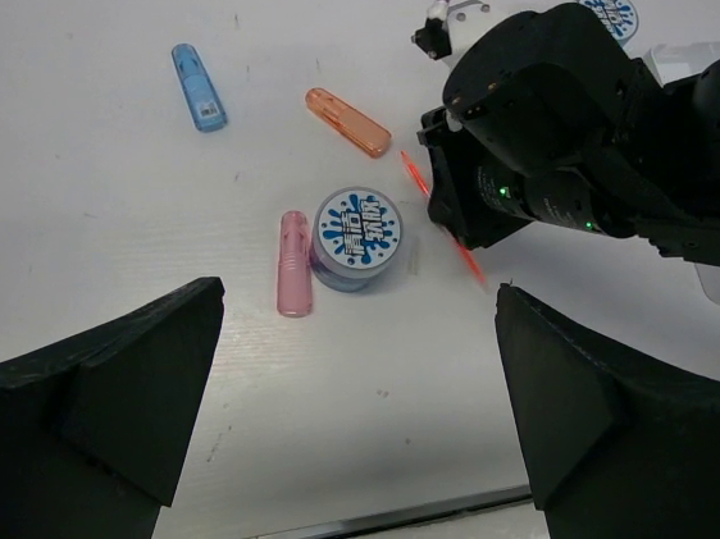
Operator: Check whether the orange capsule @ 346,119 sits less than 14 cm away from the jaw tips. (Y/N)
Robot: N.
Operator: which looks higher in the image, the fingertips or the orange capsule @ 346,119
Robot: The orange capsule @ 346,119.
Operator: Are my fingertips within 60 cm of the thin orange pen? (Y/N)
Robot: Y.
